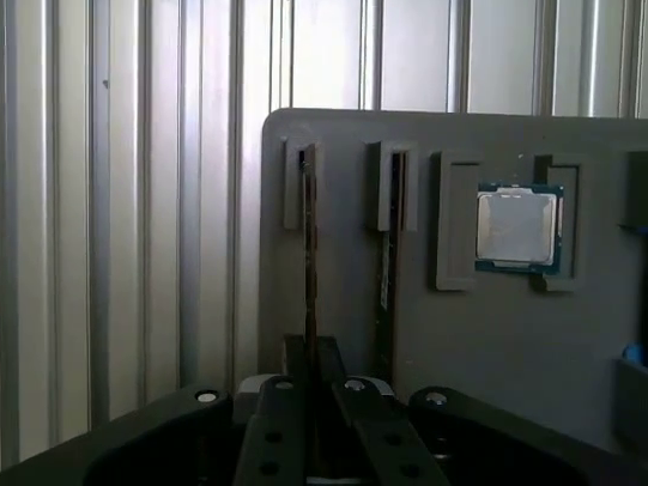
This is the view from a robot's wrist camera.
(1) How wide is the square silver processor chip @ (518,231), for grasping purposes?
Solution: about 1.2 in
(2) distance from camera to the square silver processor chip @ (518,231)?
Solution: about 7.7 in
